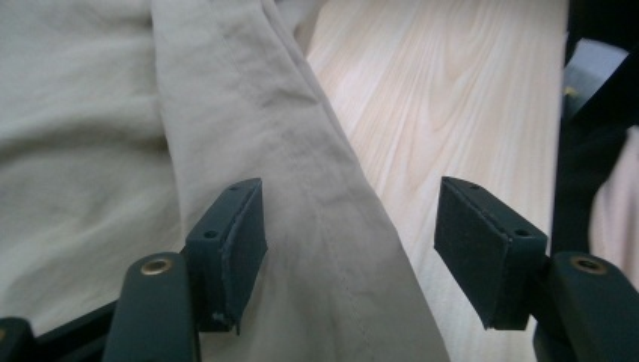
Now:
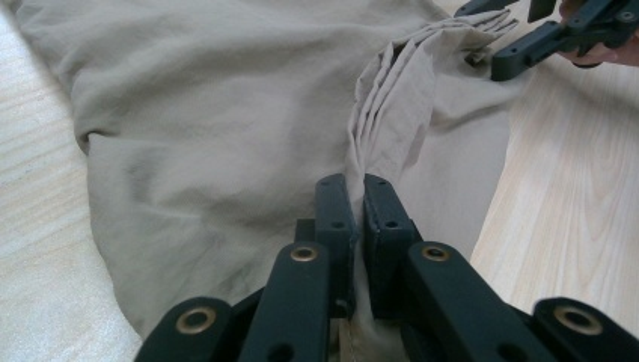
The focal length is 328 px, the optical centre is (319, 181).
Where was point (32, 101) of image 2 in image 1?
out of view
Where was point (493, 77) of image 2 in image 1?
out of view
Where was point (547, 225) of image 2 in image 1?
[374, 129]
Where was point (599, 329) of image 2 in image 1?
on the gripper
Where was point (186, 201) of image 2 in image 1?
out of view
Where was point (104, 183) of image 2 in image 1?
out of view
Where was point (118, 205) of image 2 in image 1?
out of view
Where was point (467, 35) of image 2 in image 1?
out of view
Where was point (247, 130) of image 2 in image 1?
out of view
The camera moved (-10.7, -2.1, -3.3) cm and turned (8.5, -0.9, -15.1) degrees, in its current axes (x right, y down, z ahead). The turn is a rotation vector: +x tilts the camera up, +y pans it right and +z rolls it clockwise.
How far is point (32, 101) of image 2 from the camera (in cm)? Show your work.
Match in image 1: out of view, so can't triangulate
Estimated depth ≈ 13.5 cm
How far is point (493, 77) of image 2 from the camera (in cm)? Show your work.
Match in image 1: out of view, so can't triangulate
Estimated depth ≈ 23.3 cm
